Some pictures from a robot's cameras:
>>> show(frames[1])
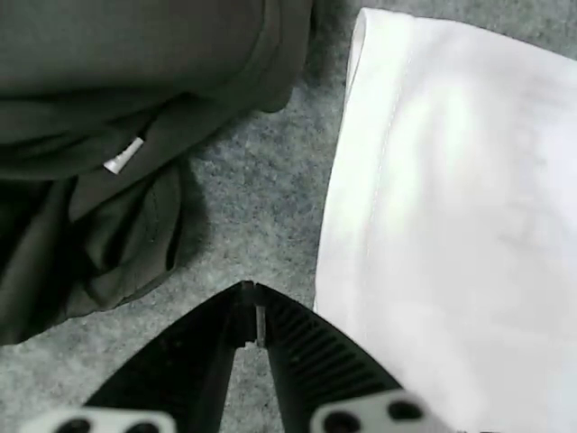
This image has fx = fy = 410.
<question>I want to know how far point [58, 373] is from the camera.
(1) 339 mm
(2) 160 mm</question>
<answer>(2) 160 mm</answer>
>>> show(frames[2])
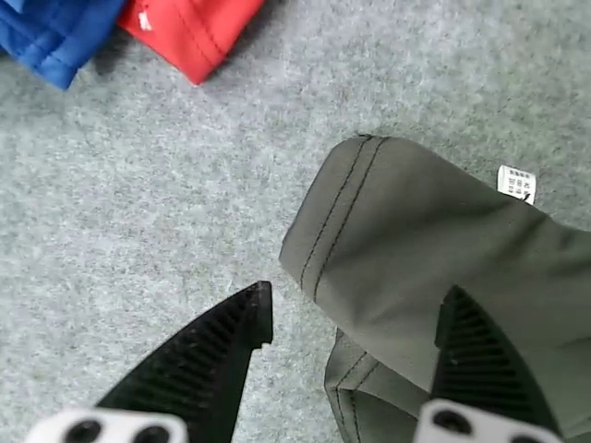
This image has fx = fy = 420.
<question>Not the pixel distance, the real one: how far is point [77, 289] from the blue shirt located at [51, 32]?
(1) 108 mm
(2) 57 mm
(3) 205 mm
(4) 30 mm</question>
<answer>(1) 108 mm</answer>
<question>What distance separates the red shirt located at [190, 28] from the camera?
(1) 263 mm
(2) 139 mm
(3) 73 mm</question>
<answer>(2) 139 mm</answer>
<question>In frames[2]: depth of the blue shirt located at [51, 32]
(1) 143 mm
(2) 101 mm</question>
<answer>(1) 143 mm</answer>
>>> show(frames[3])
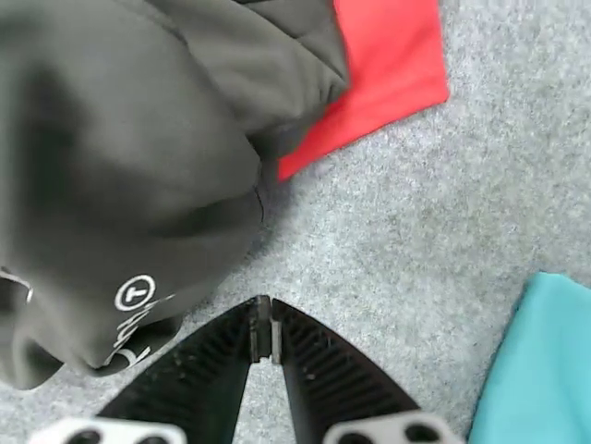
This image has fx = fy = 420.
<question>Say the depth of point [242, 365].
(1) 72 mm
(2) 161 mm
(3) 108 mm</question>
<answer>(3) 108 mm</answer>
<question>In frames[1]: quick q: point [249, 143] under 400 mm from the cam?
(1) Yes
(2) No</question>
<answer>(1) Yes</answer>
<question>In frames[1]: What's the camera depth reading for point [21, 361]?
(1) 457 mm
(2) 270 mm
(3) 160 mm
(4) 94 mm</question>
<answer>(3) 160 mm</answer>
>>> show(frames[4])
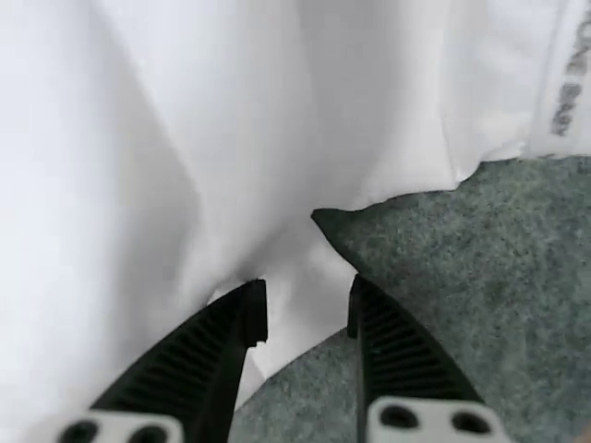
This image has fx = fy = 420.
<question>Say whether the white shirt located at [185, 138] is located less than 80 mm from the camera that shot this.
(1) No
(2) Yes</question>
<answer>(1) No</answer>
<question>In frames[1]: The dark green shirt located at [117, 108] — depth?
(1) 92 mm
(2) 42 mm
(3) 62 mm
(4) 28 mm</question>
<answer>(1) 92 mm</answer>
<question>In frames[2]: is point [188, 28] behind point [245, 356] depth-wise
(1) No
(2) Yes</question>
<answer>(2) Yes</answer>
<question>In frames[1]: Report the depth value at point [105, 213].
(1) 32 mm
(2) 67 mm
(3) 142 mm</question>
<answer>(3) 142 mm</answer>
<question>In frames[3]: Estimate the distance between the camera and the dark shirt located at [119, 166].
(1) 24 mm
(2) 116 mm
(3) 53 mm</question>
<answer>(2) 116 mm</answer>
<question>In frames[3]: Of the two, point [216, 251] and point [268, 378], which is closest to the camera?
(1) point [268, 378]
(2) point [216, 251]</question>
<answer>(2) point [216, 251]</answer>
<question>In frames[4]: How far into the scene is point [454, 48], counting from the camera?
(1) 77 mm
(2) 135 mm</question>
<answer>(2) 135 mm</answer>
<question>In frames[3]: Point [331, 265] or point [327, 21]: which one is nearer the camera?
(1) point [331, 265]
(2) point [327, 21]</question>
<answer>(2) point [327, 21]</answer>
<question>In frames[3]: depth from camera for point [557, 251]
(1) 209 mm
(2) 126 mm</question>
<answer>(1) 209 mm</answer>
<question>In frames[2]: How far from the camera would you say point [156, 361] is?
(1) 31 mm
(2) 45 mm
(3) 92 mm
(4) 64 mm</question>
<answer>(3) 92 mm</answer>
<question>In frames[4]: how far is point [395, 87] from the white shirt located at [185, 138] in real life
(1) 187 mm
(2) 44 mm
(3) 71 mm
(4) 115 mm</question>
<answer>(3) 71 mm</answer>
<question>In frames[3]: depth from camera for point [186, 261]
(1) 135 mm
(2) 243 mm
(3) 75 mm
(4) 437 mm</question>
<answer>(1) 135 mm</answer>
